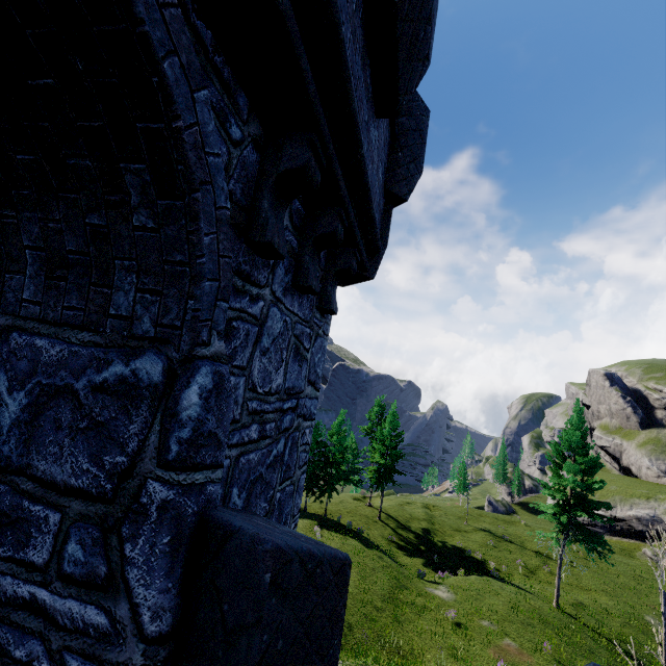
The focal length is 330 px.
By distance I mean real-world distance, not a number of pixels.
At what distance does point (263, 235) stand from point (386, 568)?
28327 mm

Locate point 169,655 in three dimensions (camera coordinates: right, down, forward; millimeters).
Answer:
(-851, 1672, 1729)

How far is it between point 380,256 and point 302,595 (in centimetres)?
448

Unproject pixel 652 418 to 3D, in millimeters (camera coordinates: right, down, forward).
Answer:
(59938, 16081, 62375)

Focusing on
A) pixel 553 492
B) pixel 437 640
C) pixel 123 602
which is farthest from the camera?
pixel 553 492

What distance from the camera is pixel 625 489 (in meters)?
48.4

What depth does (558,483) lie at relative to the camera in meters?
25.8

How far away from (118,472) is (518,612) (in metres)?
30.3

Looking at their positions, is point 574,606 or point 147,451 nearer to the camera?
point 147,451

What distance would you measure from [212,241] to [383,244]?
13.0 ft

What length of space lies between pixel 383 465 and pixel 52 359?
39334mm

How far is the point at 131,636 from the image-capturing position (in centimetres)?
163

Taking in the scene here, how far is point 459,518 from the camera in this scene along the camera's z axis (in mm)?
43188

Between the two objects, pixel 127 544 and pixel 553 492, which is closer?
pixel 127 544

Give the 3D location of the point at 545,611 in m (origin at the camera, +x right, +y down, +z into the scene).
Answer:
(14.90, 19.49, 23.31)

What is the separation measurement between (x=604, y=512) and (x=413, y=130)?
62.8 meters

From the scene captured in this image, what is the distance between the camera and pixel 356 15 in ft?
8.29

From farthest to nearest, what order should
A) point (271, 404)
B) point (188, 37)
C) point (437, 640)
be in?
point (437, 640)
point (271, 404)
point (188, 37)

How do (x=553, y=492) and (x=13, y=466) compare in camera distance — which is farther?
(x=553, y=492)

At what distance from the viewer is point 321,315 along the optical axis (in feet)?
14.5

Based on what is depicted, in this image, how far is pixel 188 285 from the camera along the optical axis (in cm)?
182

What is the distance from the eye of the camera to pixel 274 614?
1692mm

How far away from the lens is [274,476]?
137 inches
